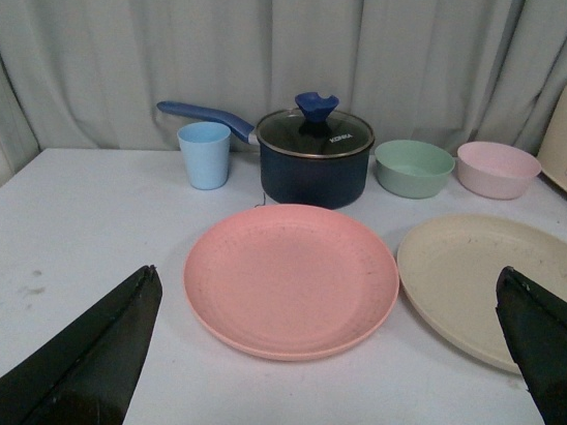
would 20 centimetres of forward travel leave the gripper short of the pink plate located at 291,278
yes
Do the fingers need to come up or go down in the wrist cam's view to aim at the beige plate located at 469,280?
down
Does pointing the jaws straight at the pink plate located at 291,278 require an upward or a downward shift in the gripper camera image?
down
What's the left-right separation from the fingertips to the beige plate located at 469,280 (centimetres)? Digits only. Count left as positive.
-19.9
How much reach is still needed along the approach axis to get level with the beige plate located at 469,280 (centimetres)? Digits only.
26.2
